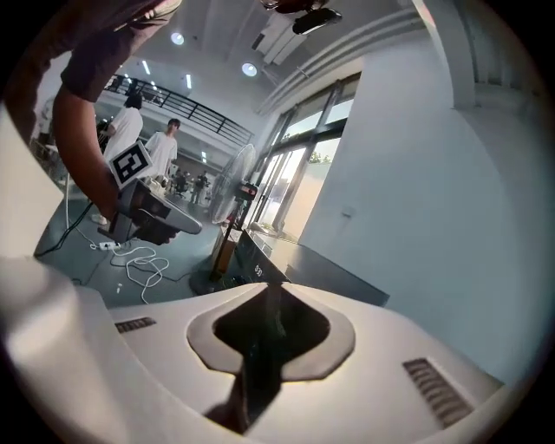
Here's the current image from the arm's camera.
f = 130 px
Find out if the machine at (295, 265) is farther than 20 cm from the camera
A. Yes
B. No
A

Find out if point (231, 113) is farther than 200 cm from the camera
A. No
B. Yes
B

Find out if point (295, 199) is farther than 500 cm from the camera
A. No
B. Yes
A

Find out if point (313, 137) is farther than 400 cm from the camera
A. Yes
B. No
B

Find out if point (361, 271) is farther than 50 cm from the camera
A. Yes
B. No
A

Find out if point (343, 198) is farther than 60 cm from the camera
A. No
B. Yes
B

